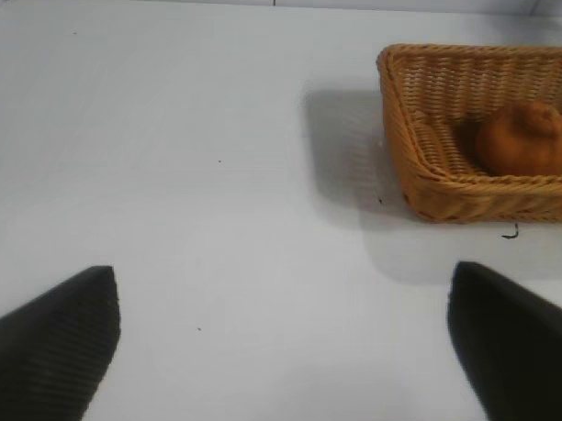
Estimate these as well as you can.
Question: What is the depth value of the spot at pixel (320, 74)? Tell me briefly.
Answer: The spot at pixel (320, 74) sits 0.589 meters from the camera.

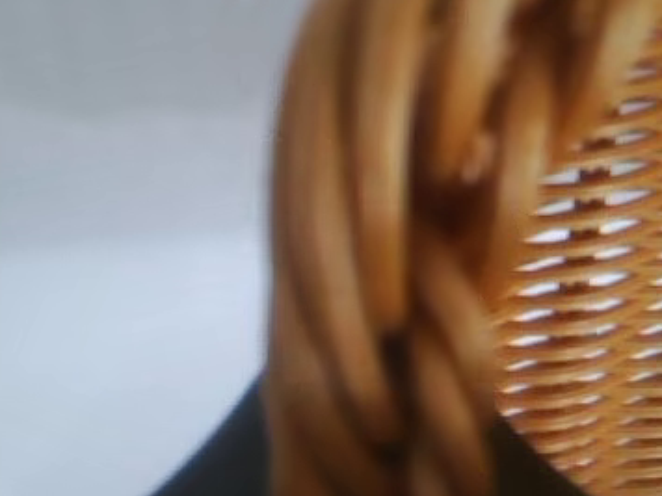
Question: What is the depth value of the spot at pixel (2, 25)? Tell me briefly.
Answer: The spot at pixel (2, 25) sits 0.249 meters from the camera.

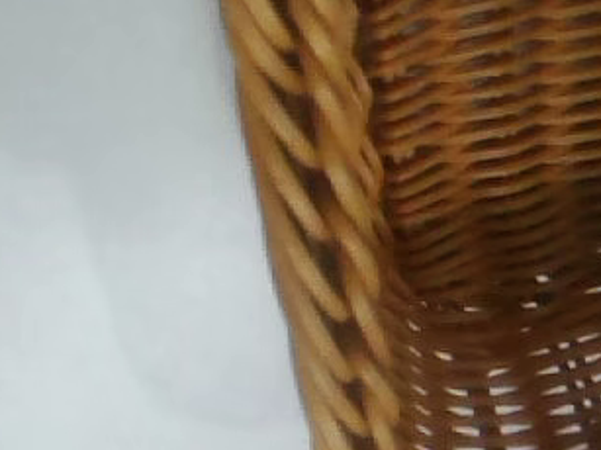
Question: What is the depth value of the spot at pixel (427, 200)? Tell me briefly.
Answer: The spot at pixel (427, 200) sits 0.236 meters from the camera.

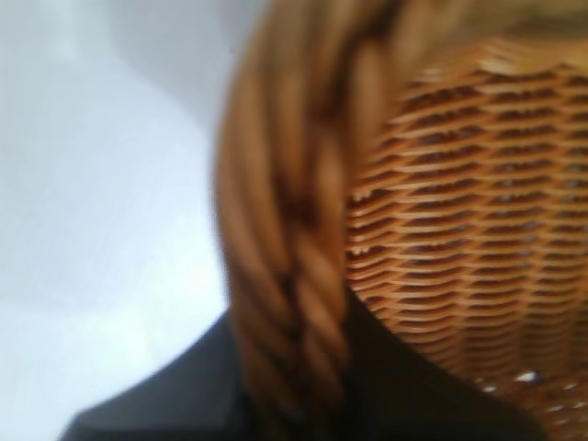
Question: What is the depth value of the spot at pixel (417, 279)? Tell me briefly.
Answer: The spot at pixel (417, 279) sits 0.162 meters from the camera.

